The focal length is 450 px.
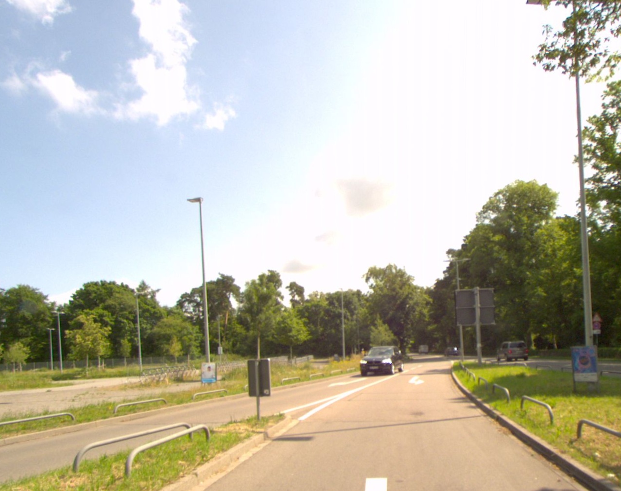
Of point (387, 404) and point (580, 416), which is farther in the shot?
point (387, 404)

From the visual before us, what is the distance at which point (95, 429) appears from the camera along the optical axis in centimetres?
1111

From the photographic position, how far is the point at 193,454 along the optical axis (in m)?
6.37

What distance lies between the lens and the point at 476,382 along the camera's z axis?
15313 mm

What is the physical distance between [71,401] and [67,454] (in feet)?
38.3

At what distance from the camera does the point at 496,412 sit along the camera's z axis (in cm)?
858

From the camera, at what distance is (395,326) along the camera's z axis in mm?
58489

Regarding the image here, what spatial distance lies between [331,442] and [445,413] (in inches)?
155

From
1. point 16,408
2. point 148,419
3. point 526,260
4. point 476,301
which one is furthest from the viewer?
point 526,260

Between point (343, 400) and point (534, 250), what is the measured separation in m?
47.2

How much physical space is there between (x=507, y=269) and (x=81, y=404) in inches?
1868

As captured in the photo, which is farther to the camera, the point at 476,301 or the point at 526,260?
the point at 526,260

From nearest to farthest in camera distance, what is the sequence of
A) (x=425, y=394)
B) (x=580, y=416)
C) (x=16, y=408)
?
(x=580, y=416) < (x=425, y=394) < (x=16, y=408)

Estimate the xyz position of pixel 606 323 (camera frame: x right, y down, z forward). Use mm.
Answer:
(28918, 7028, 39050)

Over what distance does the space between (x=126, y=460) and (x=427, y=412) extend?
6948mm

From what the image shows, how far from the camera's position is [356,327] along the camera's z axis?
237 feet

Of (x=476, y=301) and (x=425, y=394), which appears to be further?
(x=476, y=301)

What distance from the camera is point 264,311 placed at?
1127 inches

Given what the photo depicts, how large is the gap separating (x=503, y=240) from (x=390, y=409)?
48580mm

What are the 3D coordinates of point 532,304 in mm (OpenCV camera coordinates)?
(25753, 6351, 48018)

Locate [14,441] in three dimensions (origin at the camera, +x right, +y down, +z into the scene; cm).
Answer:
(-617, 417, 988)

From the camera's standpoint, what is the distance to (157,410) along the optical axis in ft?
44.3

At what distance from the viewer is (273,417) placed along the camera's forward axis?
10.8 meters
